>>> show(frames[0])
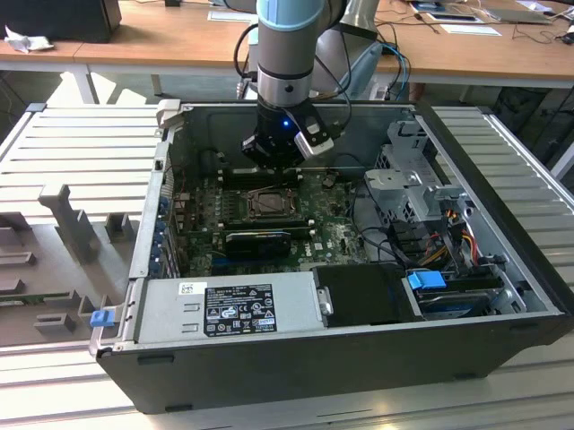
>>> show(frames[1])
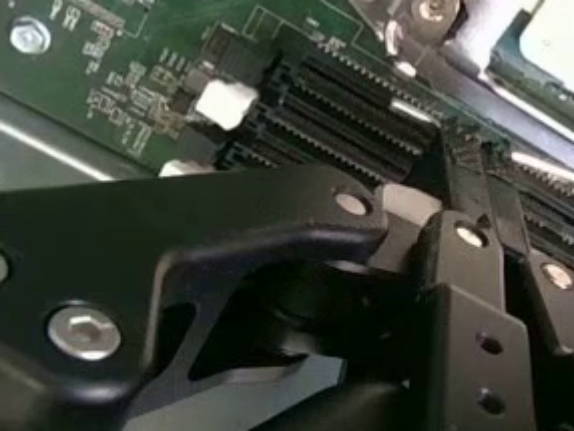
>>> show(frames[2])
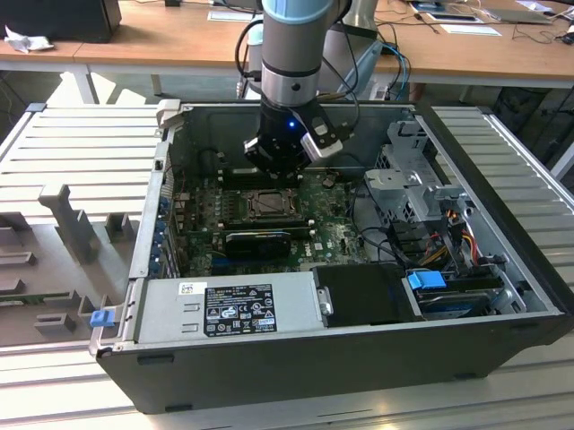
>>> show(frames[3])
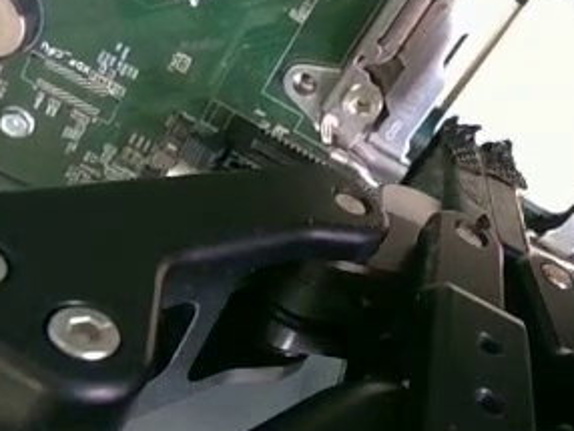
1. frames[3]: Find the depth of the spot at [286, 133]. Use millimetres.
About 188 millimeters.
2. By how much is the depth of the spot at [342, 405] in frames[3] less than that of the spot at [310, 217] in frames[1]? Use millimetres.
22 millimeters.
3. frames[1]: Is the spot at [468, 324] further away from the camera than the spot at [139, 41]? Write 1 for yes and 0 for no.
0
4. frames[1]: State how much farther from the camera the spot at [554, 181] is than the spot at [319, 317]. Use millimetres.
About 57 millimeters.
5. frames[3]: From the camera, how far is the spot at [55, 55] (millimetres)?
About 187 millimeters.
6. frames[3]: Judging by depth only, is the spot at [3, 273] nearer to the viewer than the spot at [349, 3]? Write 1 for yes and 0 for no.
1
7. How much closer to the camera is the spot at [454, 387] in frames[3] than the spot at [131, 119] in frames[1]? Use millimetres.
97 millimeters.
